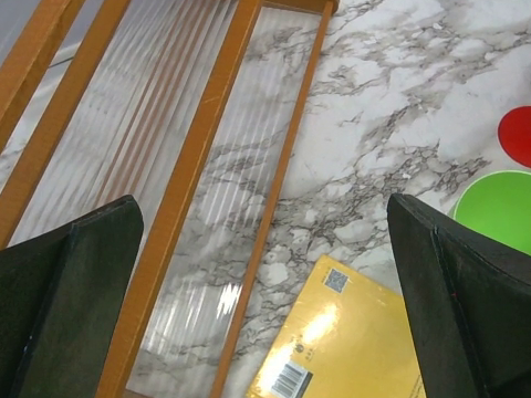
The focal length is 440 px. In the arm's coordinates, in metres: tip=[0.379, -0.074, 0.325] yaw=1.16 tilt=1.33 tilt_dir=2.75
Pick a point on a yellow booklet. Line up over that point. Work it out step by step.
Yellow booklet: at (341, 354)
Where the gripper would land: (304, 304)
Offset right in the image: about 0.033 m
Offset up in the image: about -0.043 m
Image right, in the arm's axes = (cos(yaw), sin(yaw)) = (cos(1.16), sin(1.16)) = (0.399, 0.917)
Image up, in the arm's axes = (-sin(yaw), cos(yaw)) = (-0.917, 0.399)
Move = offset right * image right + offset up * image up = 0.033 * (0.399, 0.917) + (-0.043) * (-0.917, 0.399) = (0.053, 0.013) m
New position = tip + move = (0.379, -0.074) + (0.053, 0.013) = (0.432, -0.061) m
Length of the move = sqrt(0.053^2 + 0.013^2) = 0.055 m
Already lined up (within 0.02 m)? 0.055 >= 0.02, so no
